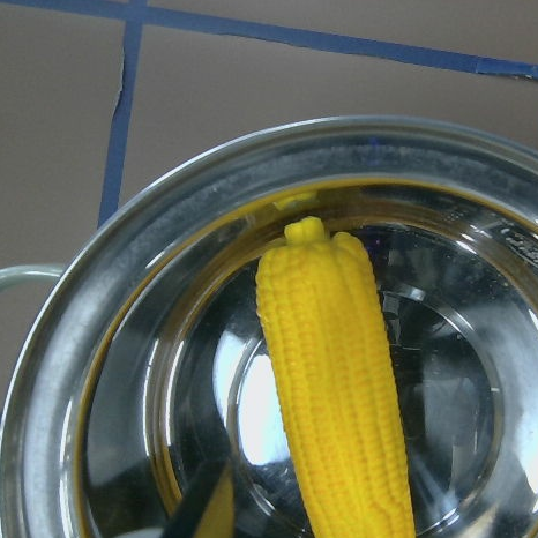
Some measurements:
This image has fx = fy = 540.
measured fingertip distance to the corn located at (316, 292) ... 7 centimeters
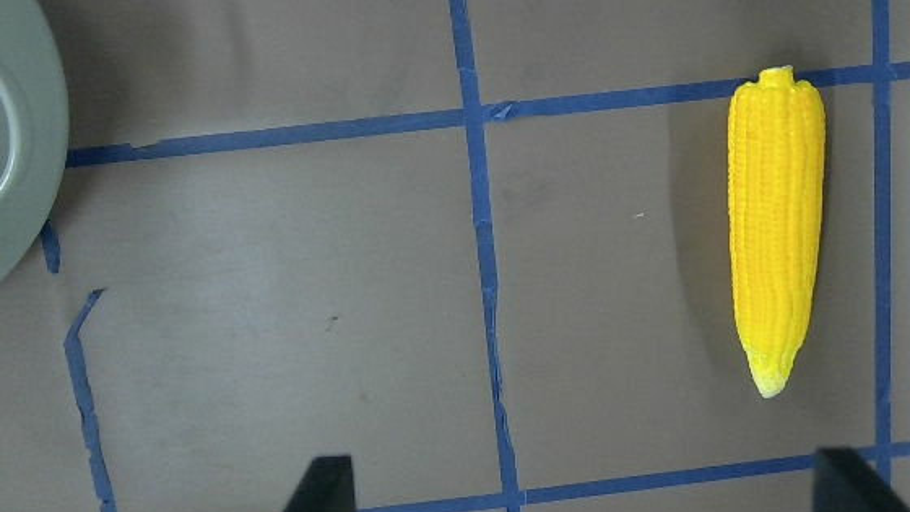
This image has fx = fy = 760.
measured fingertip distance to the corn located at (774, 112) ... 28 centimeters
